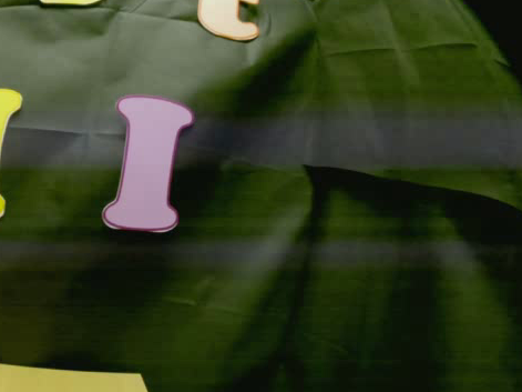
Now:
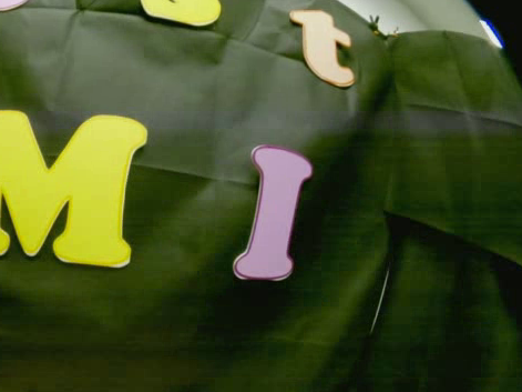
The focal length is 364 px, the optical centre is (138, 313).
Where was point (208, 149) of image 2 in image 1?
[82, 107]
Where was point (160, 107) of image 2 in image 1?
[41, 77]
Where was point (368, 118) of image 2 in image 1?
[278, 71]
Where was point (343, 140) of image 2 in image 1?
[237, 89]
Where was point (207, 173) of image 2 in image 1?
[78, 129]
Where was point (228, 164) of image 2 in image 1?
[99, 119]
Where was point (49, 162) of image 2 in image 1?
out of view
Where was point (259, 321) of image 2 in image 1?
[156, 279]
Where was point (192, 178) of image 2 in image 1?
[64, 134]
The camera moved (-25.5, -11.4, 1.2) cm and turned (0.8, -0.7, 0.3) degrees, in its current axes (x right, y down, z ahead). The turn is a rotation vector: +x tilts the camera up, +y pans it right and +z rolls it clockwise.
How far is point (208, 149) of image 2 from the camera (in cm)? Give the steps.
Same point in image 1: (82, 107)
Lens distortion: too large to triangulate
Estimated depth: about 67.6 cm
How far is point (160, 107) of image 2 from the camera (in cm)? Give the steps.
Same point in image 1: (41, 77)
Lens distortion: too large to triangulate
Estimated depth: about 63.8 cm
